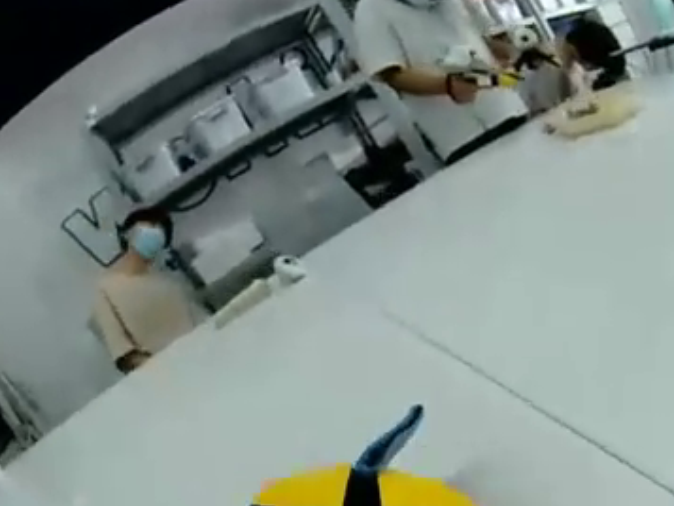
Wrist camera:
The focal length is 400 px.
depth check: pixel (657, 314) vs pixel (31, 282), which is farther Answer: pixel (31, 282)
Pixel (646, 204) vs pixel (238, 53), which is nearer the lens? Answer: pixel (646, 204)
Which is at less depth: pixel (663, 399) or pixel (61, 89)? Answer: pixel (663, 399)
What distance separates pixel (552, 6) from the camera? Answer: 2.57 m
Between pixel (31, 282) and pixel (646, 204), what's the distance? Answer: 3.01 m
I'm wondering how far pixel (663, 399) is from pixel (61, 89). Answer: 3.23 m
